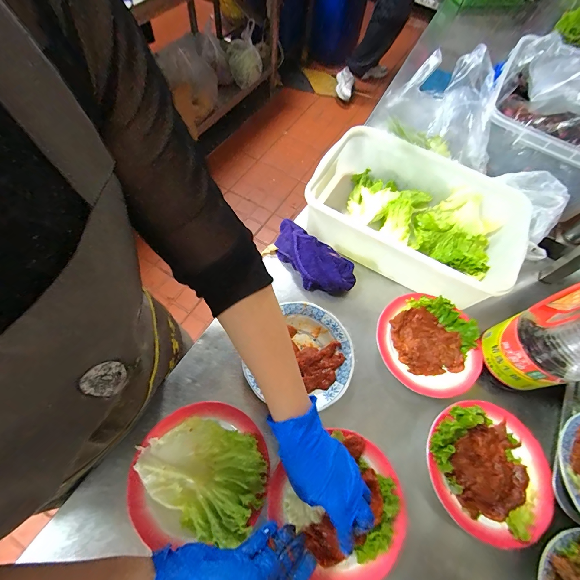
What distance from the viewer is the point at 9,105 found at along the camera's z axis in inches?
5.20

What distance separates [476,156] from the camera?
56.9cm

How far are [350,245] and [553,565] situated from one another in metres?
0.493

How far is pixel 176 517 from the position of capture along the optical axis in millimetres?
364

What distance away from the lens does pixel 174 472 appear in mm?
367

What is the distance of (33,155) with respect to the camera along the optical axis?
0.478 feet

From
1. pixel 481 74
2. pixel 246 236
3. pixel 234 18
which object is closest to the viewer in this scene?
pixel 246 236

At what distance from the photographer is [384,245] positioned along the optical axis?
18.79 inches

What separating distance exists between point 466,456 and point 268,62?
193.2 cm

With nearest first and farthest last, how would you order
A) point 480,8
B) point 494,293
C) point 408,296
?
point 494,293 → point 408,296 → point 480,8

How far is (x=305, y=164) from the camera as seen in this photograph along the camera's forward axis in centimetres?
178.4

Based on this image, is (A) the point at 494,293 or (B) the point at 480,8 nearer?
(A) the point at 494,293

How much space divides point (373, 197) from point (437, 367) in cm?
32.9

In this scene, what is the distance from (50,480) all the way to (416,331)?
47.9 cm

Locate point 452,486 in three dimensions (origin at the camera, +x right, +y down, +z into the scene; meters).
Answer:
(0.215, 0.260, 0.398)

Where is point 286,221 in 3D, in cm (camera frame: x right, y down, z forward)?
(-0.6, -13.3, 58.2)

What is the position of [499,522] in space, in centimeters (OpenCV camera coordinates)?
(26.9, 29.8, 38.6)

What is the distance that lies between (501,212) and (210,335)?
558 mm

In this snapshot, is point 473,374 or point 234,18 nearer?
point 473,374

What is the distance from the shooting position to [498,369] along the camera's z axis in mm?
457

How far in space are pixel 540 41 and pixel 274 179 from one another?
1.407m

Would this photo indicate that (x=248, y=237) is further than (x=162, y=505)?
No

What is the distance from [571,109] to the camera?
1.633 feet
